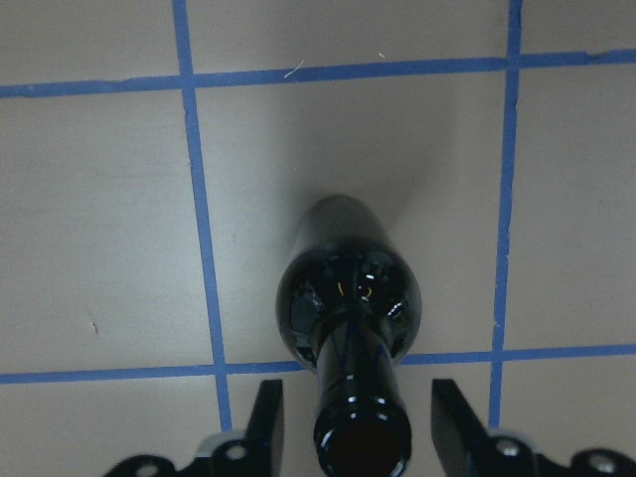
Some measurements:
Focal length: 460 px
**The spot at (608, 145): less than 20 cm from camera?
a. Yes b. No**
b

